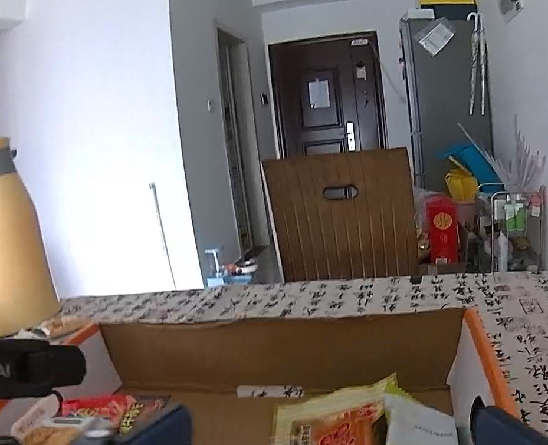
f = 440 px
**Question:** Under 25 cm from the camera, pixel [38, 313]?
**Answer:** No

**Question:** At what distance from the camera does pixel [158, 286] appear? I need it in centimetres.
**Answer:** About 298 cm.

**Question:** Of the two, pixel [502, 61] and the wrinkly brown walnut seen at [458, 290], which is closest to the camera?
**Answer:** I can't see the wrinkly brown walnut here.

